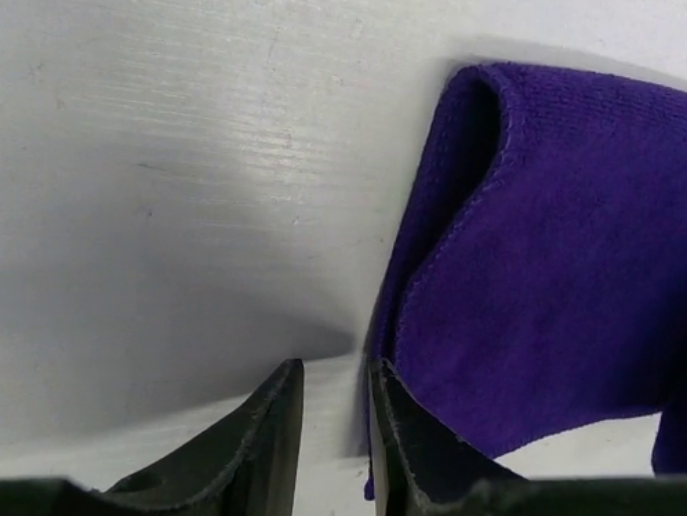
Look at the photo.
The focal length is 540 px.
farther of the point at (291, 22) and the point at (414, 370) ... the point at (414, 370)
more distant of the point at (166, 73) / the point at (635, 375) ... the point at (635, 375)
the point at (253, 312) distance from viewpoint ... 13.4 centimeters
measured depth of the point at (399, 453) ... 8.2 centimeters
